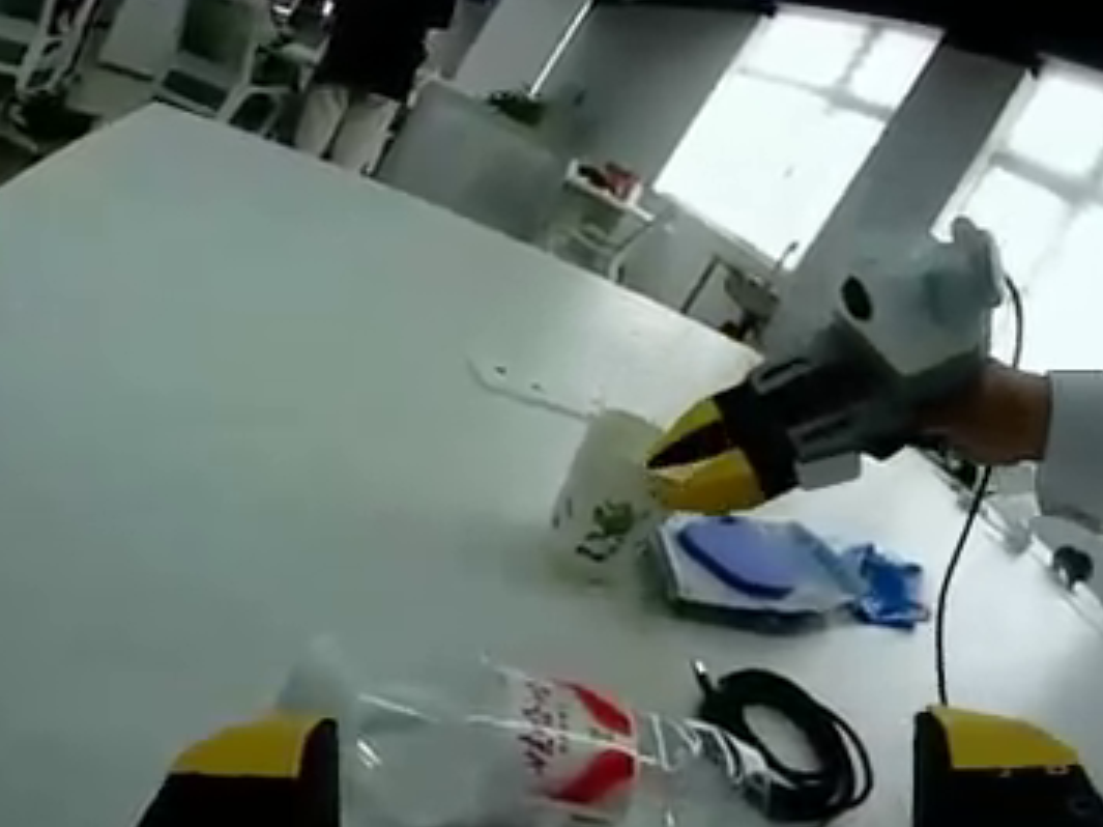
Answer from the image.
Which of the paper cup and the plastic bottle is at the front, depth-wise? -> plastic bottle
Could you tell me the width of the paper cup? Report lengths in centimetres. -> 5.4
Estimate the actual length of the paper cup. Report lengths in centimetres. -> 9.9
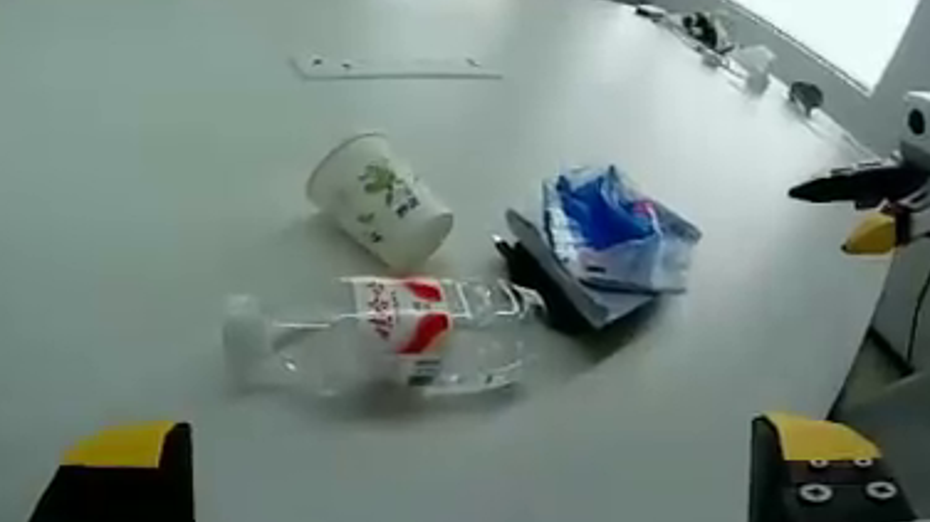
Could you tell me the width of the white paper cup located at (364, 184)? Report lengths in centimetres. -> 5.8
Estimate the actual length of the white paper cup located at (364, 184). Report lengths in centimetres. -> 9.5
